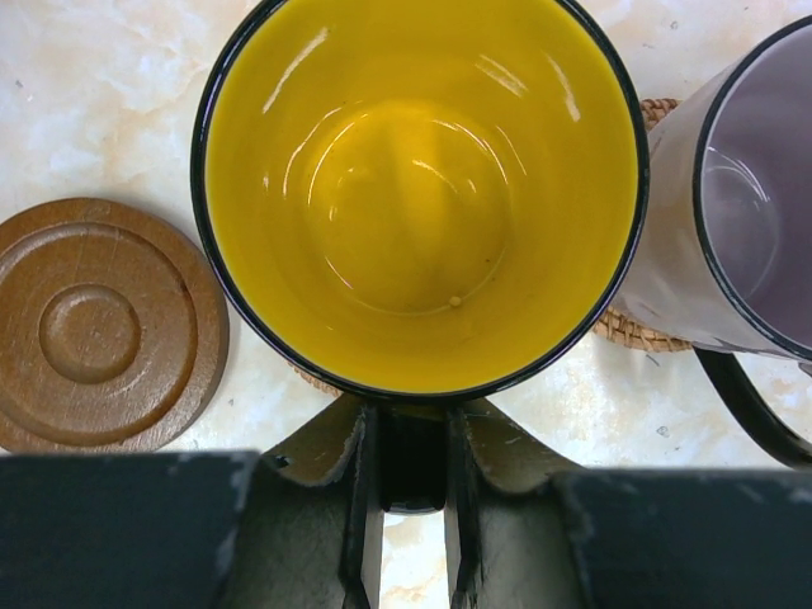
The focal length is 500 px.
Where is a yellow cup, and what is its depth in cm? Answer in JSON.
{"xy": [418, 189], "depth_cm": 14.0}
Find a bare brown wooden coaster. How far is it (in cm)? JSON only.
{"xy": [95, 330], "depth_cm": 20.0}
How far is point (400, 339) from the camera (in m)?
0.13
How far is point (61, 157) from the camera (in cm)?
20.6
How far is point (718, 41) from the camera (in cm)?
21.1
